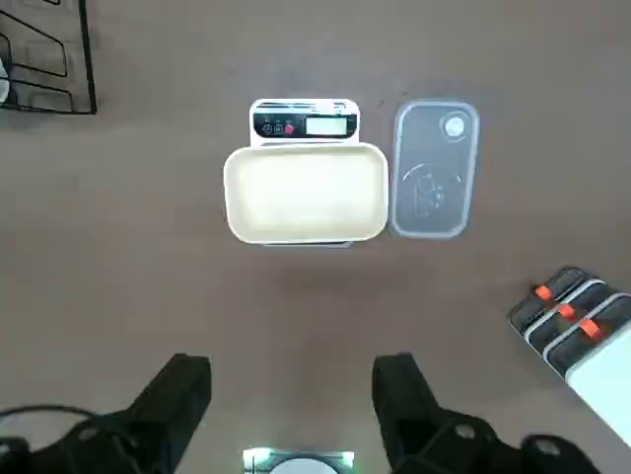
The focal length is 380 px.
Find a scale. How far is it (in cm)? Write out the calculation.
Location: (279, 120)
Opposite edges: (249, 122), (359, 122)
Apparent span = 359 − 249 = 110 px
True span ≈ 14.8 cm
Distance = focal length × true span ÷ apparent span = 380 × 14.8 ÷ 110 = 51.1 cm
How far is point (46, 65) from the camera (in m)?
0.52
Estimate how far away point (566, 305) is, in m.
0.52
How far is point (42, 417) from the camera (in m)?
0.67
